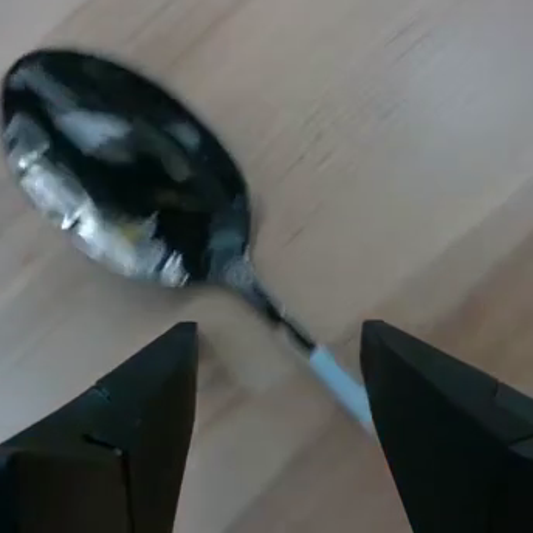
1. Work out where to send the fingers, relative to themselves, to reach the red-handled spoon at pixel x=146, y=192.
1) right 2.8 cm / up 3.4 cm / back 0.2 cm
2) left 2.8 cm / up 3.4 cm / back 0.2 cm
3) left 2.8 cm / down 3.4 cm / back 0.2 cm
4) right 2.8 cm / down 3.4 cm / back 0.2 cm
2)
